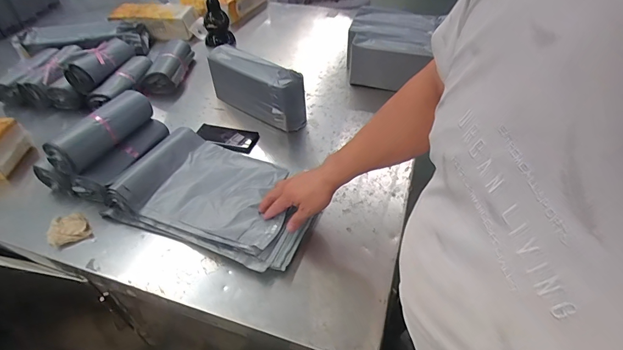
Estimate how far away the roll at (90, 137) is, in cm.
79.2
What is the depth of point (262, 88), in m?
0.924
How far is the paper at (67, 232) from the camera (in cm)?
72.7
